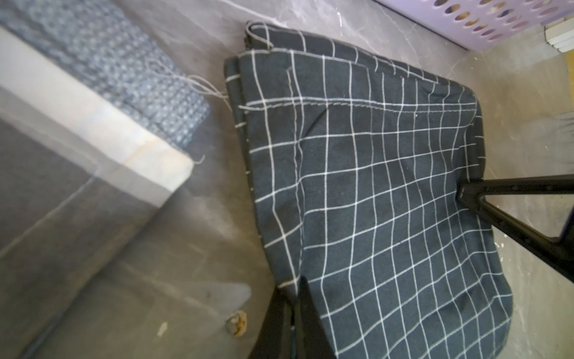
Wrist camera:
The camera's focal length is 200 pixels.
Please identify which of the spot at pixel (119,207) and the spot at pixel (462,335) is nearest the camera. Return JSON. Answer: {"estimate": "spot at pixel (119,207)"}
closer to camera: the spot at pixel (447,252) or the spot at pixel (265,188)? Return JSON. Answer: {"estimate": "spot at pixel (265,188)"}
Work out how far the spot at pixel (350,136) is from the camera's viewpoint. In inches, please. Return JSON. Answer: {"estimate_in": 4.5}
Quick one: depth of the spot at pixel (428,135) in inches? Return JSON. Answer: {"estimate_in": 6.0}
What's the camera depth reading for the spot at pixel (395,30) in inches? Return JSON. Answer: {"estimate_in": 6.1}
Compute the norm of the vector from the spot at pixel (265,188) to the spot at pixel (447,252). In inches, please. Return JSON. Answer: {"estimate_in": 6.1}
